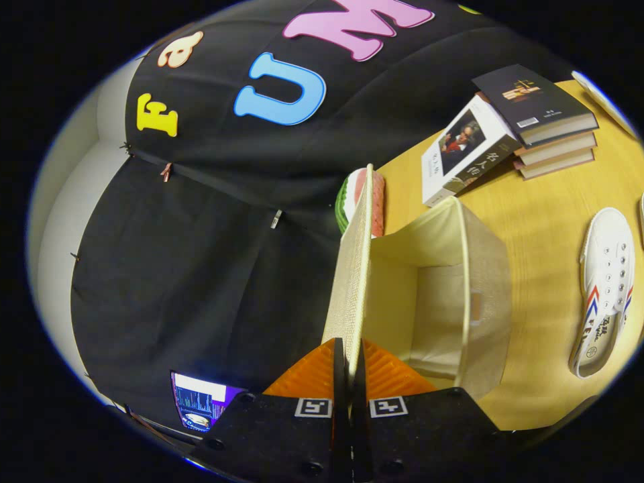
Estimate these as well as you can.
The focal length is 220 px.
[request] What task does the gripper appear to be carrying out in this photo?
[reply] The gripper appears to be grasping the edge or lid of a fabric storage box, probably to open or close it.
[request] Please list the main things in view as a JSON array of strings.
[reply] ["gripper", "beige storage box", "stack of books", "leaning white book", "white sneaker", "colourful letters", "black cloth", "wooden table", "screen", "red and green object"]
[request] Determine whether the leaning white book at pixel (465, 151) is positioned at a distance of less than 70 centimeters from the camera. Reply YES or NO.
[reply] YES
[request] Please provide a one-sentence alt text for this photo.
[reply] A fisheye view shows a gripper at a beige fabric box on a wooden table, with books and white shoes nearby and colourful letters on a black cloth.
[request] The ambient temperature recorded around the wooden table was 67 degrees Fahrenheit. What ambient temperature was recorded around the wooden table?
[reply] The ambient temperature recorded around the wooden table was 67 degrees Fahrenheit.
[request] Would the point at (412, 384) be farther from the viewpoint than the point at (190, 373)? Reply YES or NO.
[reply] NO
